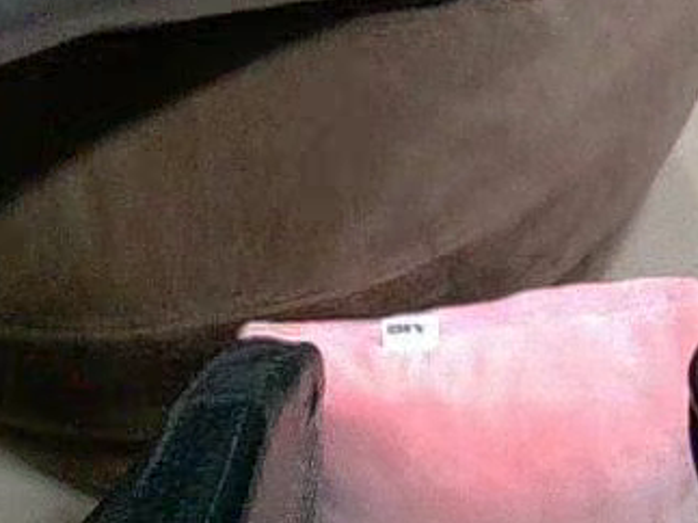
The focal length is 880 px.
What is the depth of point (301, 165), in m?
0.464
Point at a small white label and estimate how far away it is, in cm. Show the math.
Pixel: (407, 333)
Edge pixels: (383, 334), (437, 334)
Size in the image = 437 − 383 = 54 px
Actual size ≈ 2.8 cm
Distance = focal length × actual size / size in the image = 880 × 2.8 / 54 = 45.6 cm
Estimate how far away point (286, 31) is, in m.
0.482
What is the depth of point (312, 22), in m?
0.486
